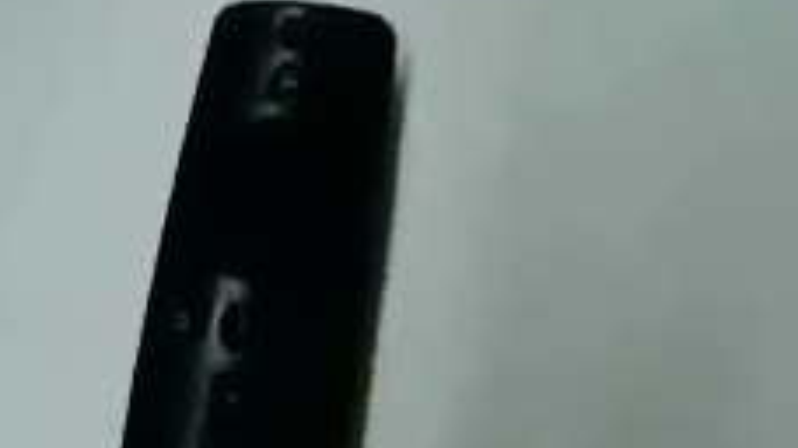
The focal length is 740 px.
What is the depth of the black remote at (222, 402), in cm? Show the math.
Actual size ≈ 3.9 cm
Edges: (134, 389), (359, 424)
Apparent size = √((359 - 134)² + (424 - 389)²) = 228 px
Distance from the camera = focal length × actual size / apparent size = 740 × 3.9 / 228 = 12.7 cm
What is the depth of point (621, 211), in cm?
14.4
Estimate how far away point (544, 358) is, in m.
0.14
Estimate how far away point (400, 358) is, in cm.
13.8
